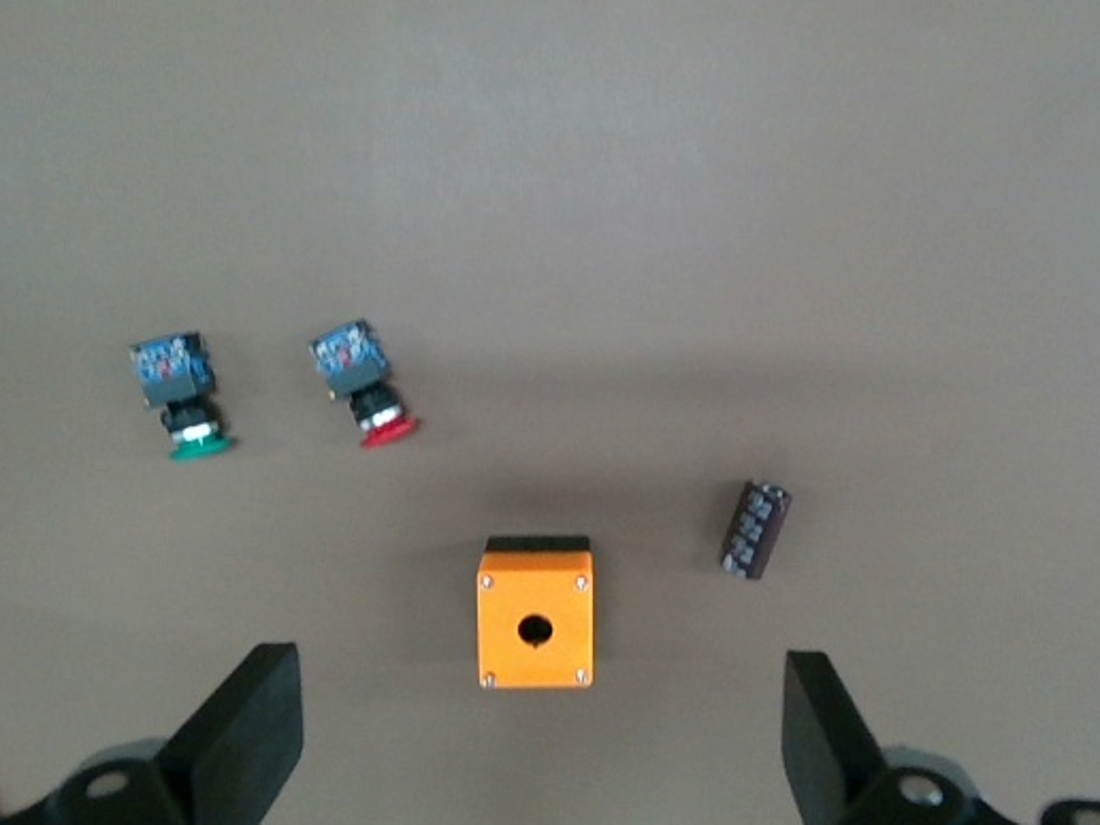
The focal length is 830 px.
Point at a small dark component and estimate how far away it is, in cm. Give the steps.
Position in the image: (762, 506)
Endpoints: (736, 575), (771, 484)
Apparent size = sqrt((771 - 736)^2 + (575 - 484)^2) = 97 px
Actual size: about 6.7 cm
Depth = focal length * actual size / apparent size = 830 * 6.7 / 97 = 57.3 cm
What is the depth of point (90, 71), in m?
0.51
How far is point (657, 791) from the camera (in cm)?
61.1
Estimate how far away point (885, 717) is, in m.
0.61
